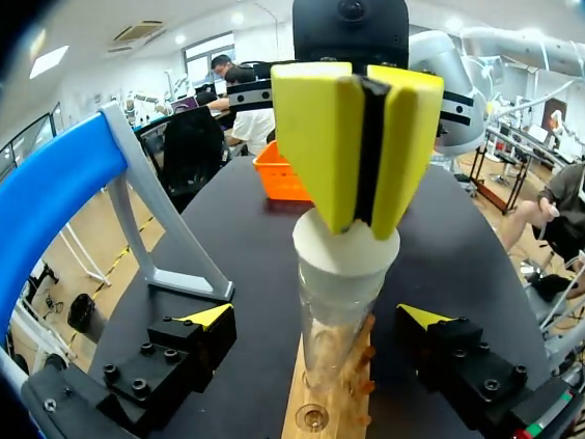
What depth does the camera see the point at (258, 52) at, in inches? The depth is 156.1 in.
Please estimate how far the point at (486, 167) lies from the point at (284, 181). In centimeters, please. About 362.1 cm.
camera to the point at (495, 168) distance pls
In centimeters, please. Its depth is about 231.9 cm.
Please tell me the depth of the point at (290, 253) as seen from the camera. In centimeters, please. That's 33.9 cm.
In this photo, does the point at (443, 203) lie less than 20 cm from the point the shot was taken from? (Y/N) N.
